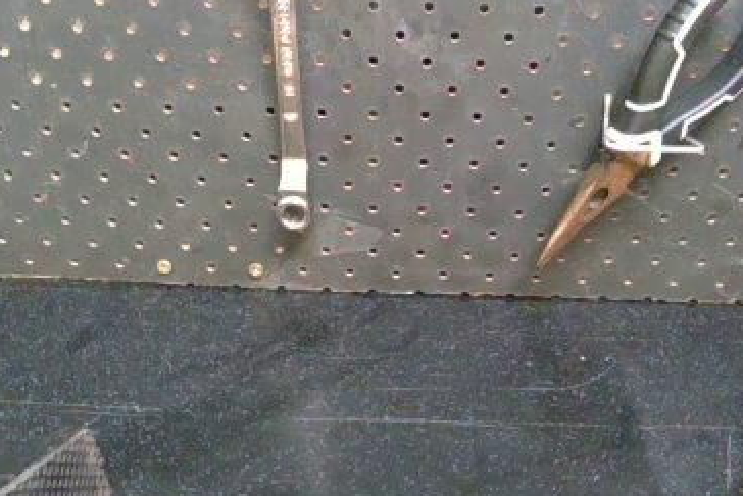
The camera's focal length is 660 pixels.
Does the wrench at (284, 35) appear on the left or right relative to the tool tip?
left
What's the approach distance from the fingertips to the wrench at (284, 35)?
Something like 24.9 cm.
